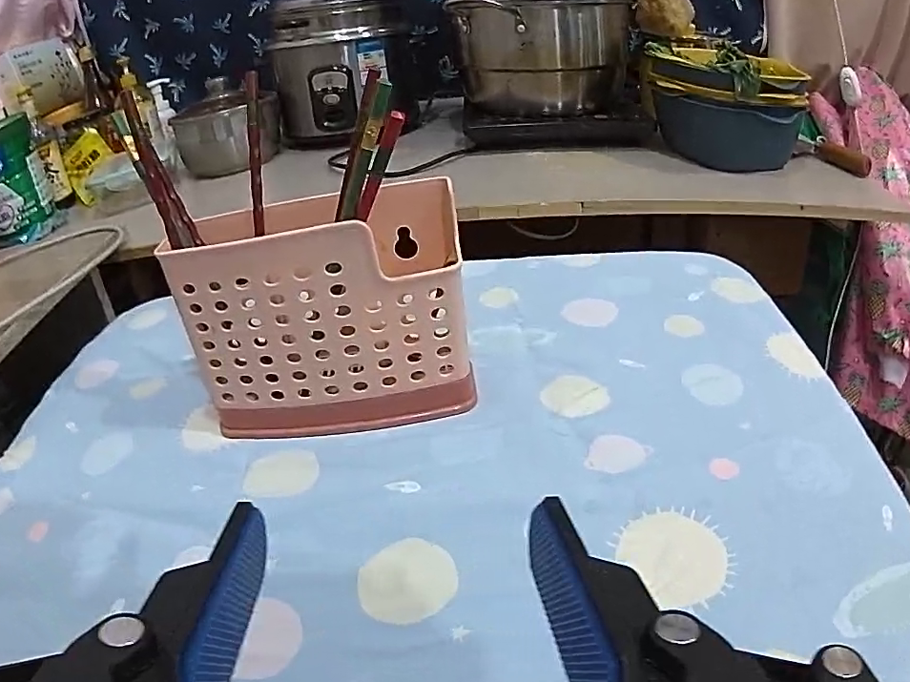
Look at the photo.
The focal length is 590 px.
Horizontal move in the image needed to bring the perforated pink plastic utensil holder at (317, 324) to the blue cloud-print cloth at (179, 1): left.
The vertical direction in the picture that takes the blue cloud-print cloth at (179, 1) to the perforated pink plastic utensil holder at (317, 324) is down.
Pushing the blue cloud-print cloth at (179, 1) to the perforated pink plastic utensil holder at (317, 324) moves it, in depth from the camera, closer
